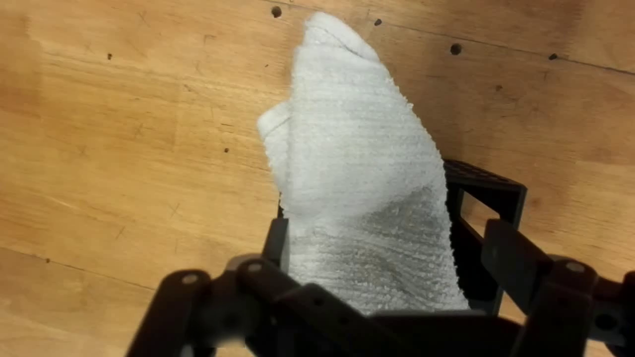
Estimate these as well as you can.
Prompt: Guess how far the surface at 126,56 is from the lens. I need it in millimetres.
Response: It's about 349 mm away.

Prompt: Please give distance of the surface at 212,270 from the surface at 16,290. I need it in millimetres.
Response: They're about 236 mm apart.

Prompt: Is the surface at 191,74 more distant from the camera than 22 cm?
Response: Yep

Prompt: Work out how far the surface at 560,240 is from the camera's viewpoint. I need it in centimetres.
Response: Close to 32.5 cm.

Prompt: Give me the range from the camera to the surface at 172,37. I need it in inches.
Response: 13.4 in, roughly.

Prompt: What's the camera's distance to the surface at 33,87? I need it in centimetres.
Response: It's 36.7 cm away.

